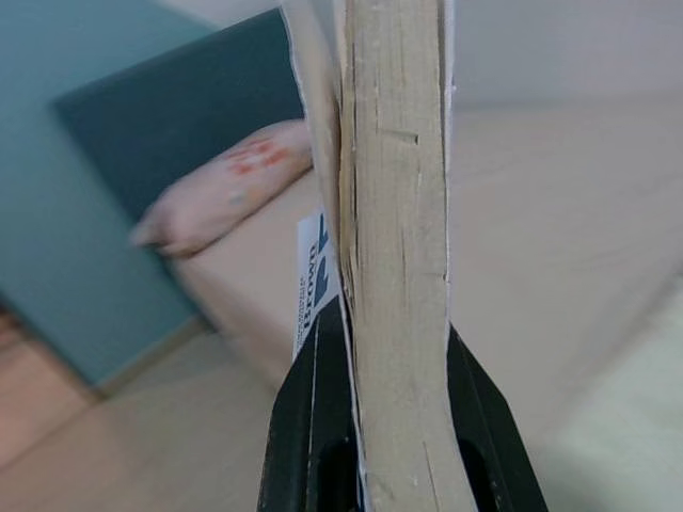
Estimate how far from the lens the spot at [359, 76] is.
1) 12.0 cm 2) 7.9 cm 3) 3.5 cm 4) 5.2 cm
2) 7.9 cm
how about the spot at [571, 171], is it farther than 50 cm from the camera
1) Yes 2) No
1) Yes
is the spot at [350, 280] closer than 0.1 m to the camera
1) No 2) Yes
2) Yes
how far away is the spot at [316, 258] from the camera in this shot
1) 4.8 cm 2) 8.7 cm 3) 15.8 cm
3) 15.8 cm
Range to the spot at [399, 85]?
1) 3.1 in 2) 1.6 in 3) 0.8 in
1) 3.1 in
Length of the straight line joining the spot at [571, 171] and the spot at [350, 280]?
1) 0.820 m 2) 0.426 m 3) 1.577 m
1) 0.820 m
